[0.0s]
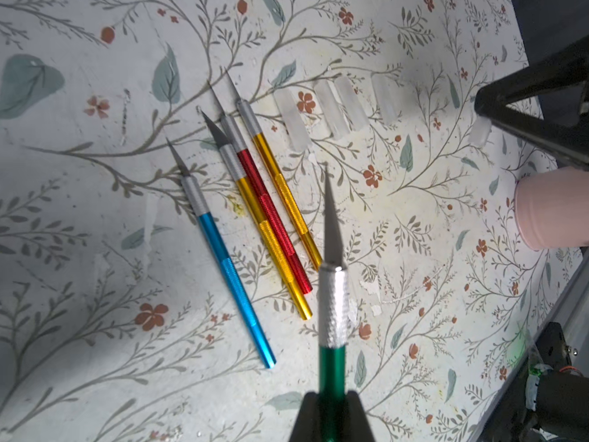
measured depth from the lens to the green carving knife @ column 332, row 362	76 mm
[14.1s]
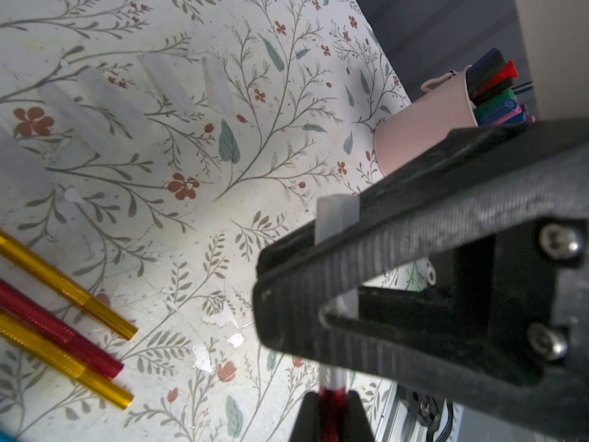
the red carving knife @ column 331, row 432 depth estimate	78 mm
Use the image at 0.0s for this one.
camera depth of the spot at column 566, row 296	384 mm
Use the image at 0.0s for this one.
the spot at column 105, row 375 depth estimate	147 mm
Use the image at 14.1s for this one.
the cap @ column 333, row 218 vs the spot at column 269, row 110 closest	the cap @ column 333, row 218
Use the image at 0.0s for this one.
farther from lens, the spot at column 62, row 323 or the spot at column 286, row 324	the spot at column 286, row 324
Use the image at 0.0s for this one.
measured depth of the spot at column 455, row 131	305 mm
